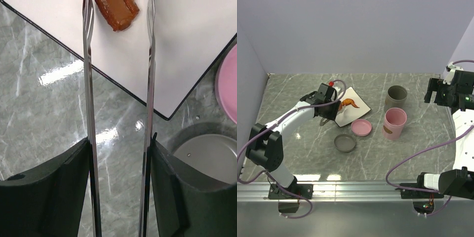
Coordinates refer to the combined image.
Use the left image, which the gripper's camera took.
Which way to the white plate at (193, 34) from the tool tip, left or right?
right

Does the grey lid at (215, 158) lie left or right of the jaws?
right

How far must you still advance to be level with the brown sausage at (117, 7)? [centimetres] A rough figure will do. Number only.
13

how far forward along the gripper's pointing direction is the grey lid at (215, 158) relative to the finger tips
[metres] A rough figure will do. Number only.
0.04

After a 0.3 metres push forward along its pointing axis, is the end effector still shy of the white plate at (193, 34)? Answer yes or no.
no

